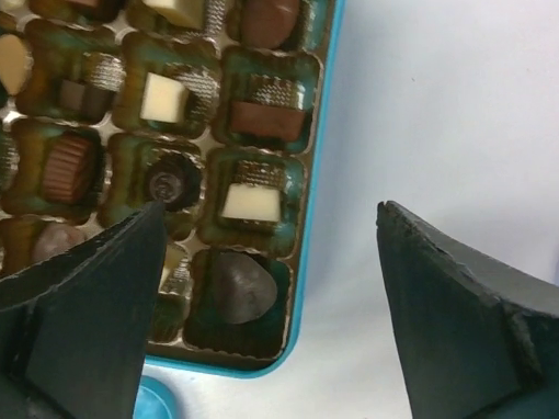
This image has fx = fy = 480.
(1) Which gripper side, right or left, should face the teal lid for a sideways push, as the camera sees it?
Solution: left
(2) To move the teal lid away from the middle of the image, do I slide it right or left?
Solution: left
